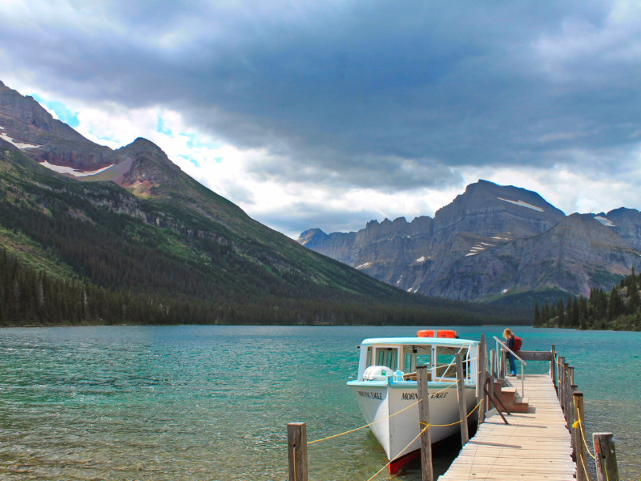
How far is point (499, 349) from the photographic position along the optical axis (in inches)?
1824

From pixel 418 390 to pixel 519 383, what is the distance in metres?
23.6

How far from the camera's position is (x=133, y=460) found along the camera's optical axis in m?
25.7

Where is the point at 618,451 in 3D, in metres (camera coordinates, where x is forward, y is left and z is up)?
(28.80, -15.89, -11.30)

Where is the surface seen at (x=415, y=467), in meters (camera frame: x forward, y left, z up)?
(25.72, -4.57, -10.97)

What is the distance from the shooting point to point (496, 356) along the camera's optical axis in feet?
124

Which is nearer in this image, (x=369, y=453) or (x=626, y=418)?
(x=369, y=453)

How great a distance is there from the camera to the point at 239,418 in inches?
1409

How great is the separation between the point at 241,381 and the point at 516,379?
26.2 metres

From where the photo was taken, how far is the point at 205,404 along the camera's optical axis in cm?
4086

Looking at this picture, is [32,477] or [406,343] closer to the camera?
[32,477]

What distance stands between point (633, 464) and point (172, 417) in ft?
88.8

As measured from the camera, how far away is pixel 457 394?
90.3 feet

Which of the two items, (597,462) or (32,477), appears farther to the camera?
(32,477)

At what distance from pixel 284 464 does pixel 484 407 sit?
11022mm

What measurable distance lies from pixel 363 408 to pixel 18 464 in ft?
54.9

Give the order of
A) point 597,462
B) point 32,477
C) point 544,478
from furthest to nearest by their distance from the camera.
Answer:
point 32,477 > point 544,478 > point 597,462

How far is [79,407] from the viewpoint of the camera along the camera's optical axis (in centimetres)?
3821

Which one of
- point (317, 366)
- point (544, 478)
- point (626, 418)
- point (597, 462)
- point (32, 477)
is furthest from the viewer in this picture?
point (317, 366)

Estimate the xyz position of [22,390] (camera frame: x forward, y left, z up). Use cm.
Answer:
(4444, 2537, -1280)

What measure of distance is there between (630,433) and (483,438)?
615 inches

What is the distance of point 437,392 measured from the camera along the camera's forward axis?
2571 cm

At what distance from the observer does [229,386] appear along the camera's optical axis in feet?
167
